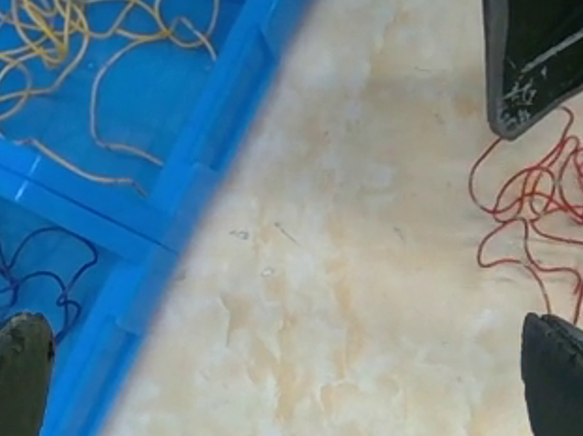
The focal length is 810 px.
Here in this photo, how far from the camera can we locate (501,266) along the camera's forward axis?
0.382 meters

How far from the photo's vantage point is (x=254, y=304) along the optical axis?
40.9 cm

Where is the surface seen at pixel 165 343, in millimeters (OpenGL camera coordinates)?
(-65, -65, -416)

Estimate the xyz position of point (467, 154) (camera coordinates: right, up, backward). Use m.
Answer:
(0.086, 0.031, -0.399)

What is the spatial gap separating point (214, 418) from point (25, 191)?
14.9 centimetres

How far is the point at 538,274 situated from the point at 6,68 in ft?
1.048

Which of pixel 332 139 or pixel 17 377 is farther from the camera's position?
pixel 332 139

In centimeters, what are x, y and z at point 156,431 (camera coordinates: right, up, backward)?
(-6.8, -10.8, -40.6)

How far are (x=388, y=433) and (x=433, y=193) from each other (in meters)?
0.117

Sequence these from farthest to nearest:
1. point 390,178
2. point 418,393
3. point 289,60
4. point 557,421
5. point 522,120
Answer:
point 289,60, point 390,178, point 418,393, point 522,120, point 557,421

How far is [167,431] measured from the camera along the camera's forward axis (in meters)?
0.404

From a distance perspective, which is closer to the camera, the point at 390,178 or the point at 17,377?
the point at 17,377

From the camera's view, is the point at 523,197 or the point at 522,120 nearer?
the point at 522,120

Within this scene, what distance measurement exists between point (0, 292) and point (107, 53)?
147 mm

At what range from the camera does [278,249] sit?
41.2cm

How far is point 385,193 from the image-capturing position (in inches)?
15.96

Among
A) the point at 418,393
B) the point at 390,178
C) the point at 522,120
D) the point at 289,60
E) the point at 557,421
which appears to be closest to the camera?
the point at 557,421

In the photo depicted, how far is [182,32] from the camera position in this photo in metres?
0.451

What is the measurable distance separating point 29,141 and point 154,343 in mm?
141

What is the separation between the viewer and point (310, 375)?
39.3cm

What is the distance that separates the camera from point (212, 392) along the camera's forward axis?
0.403m

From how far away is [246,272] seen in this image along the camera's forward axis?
16.29 inches
